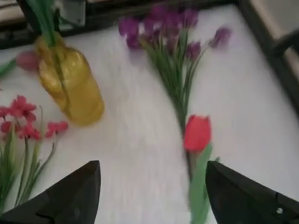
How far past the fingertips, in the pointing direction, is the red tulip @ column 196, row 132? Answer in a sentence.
To be level with the red tulip @ column 196, row 132, the gripper must still advance 175 millimetres.
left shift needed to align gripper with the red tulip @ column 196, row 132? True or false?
false
